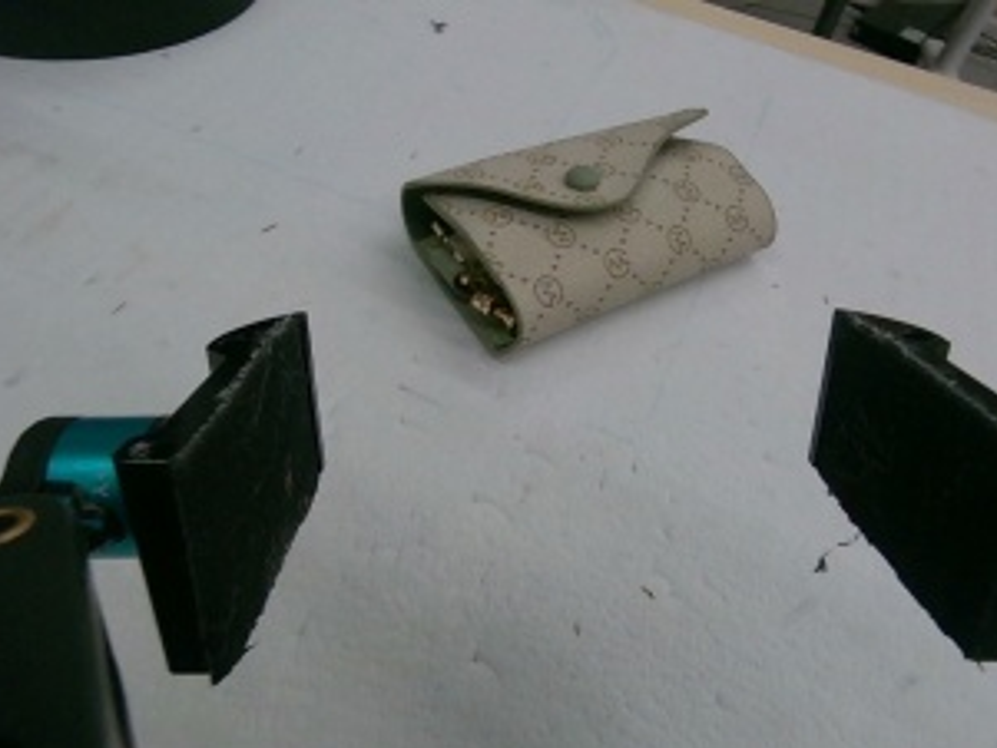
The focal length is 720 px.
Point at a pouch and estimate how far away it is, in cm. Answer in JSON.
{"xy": [591, 220], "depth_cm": 20.4}
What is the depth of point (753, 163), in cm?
27.8
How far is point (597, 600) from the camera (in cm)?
16.3
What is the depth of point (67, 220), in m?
0.220
